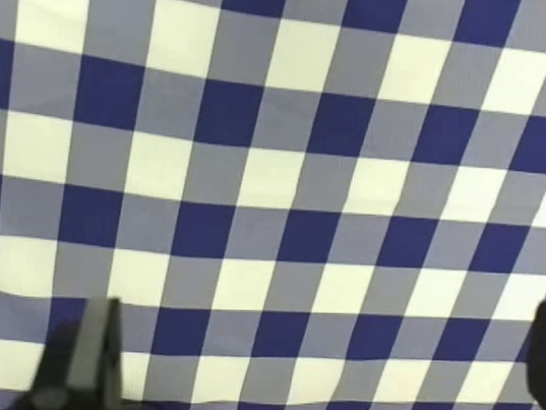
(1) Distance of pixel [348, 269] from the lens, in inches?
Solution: approximately 22.7 in
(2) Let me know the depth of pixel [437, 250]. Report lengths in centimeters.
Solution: approximately 59.5 cm
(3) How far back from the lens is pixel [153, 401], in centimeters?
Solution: approximately 57.4 cm
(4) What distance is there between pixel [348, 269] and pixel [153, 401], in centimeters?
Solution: approximately 18.4 cm
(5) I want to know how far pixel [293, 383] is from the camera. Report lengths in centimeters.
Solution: approximately 60.9 cm
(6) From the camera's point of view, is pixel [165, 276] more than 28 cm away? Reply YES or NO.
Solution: YES
